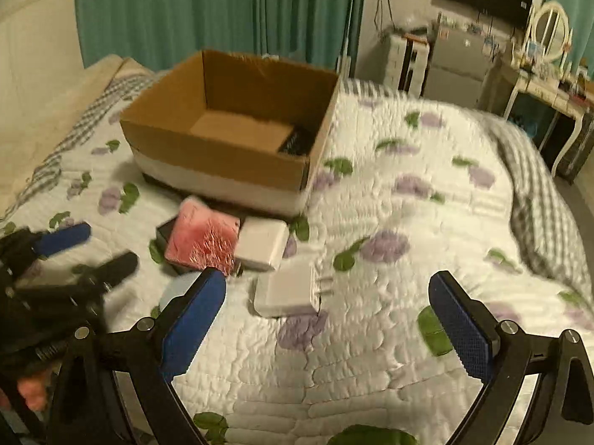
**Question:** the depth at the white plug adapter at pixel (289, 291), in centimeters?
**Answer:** about 20.0 centimeters

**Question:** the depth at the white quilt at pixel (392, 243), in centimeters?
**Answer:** about 21.6 centimeters

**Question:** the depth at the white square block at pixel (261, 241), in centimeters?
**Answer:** about 25.4 centimeters

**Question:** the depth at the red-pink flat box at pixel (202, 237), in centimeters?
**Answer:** about 22.9 centimeters

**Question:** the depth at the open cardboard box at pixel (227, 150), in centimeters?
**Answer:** about 21.0 centimeters

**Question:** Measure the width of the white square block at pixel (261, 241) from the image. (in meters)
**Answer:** about 0.048 meters

